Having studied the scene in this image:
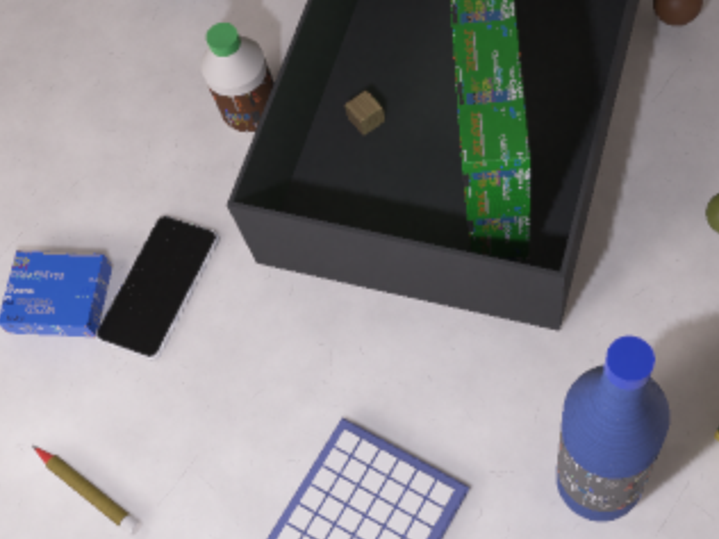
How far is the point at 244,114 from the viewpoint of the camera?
1.085 meters

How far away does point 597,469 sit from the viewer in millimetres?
772

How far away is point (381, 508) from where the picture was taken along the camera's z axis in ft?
3.060

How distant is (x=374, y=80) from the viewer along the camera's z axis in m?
1.136

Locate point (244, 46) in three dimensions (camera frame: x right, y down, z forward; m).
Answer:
(-0.107, -0.211, 1.037)

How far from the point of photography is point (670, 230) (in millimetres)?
1022

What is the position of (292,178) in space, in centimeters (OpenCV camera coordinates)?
(-6.6, -9.2, 109.9)

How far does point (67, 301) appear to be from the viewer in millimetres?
1047

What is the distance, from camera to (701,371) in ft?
3.149

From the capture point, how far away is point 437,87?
112.2 centimetres

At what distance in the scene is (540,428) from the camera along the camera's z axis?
37.76 inches
